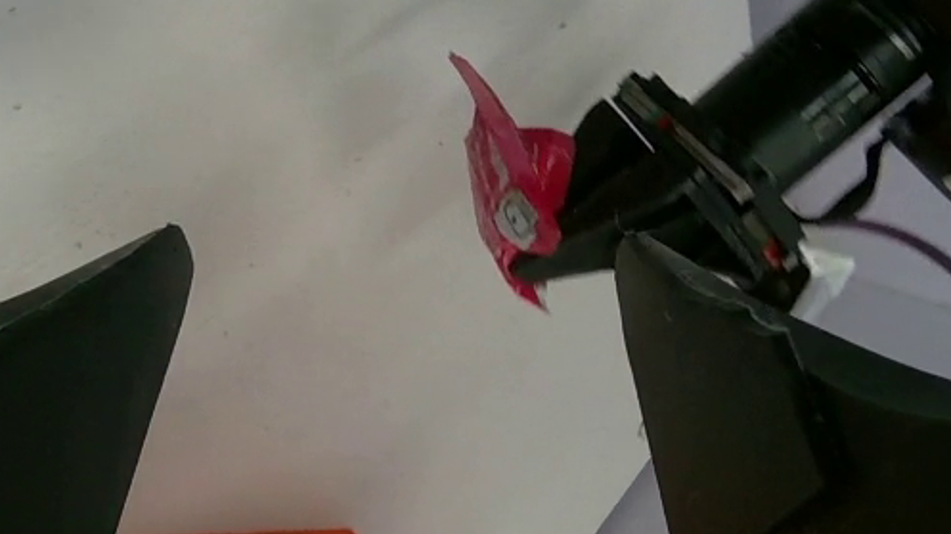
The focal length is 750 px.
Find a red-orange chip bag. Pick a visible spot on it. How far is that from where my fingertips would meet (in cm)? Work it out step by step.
Where the fingertips would meet: pixel (399, 246), depth ≈ 14.9 cm
Red-orange chip bag: pixel (517, 165), depth ≈ 29.7 cm
Forward = object depth - fingertip depth = 29.7 - 14.9 = 14.8 cm
Right of the fingertips ≈ 4.0 cm
Down from the fingertips ≈ -1.5 cm
Distance = √(forward² + right² + down²) = √(14.8² + 4.0² + (-1.5)²) = 15.4 cm
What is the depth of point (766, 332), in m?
0.092
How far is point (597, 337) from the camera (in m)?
0.643
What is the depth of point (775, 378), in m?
0.081
